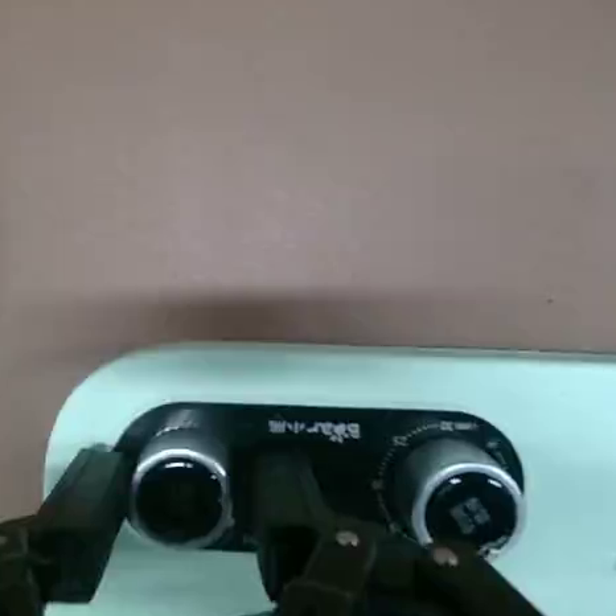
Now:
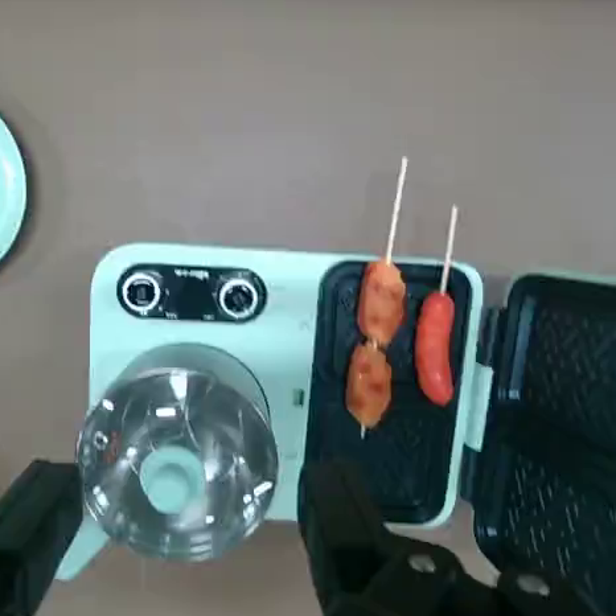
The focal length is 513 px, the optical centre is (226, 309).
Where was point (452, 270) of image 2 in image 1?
out of view
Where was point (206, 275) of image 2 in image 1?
[355, 433]
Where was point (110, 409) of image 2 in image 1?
out of view
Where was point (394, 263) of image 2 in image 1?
out of view
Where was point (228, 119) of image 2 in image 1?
[364, 50]
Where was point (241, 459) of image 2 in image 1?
out of view
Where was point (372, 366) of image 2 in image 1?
out of view
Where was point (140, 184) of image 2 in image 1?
[166, 203]
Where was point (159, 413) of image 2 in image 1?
out of view
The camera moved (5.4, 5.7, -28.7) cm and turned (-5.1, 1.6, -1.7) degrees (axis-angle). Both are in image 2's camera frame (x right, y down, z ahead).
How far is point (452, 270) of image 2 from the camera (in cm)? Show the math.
Match in image 1: out of view, so can't triangulate
Estimated depth ≈ 45.3 cm
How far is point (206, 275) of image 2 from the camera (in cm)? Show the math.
Match in image 1: (355, 433)
Lens distortion: small
With the camera's turn undone = (355, 433) rotated by (5.1, -1.6, 1.7) degrees = (335, 388)
Shift in x = 335 - 206 = 129 px
Pixels from centre = 335 - 226 = 109 px
Depth = (focal length * move right - pixels from centre * move ahead) / shift = (513 * 5.4 - 109 * (-28.7)) / 129 = (2770.2 - (-3128.3)) / 129 = 5898.5 / 129 = 45.7 cm
